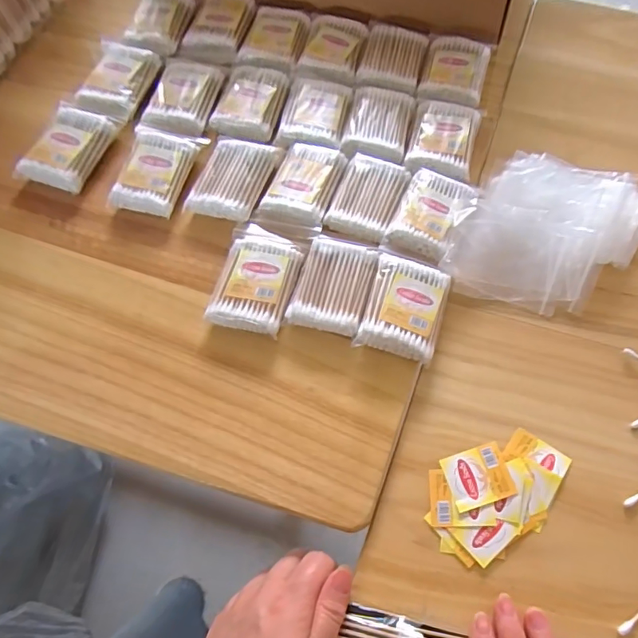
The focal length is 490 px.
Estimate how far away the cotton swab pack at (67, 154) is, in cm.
42.9
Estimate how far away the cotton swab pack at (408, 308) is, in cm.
37.0
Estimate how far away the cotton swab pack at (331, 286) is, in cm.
37.8
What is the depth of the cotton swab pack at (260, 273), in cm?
38.3
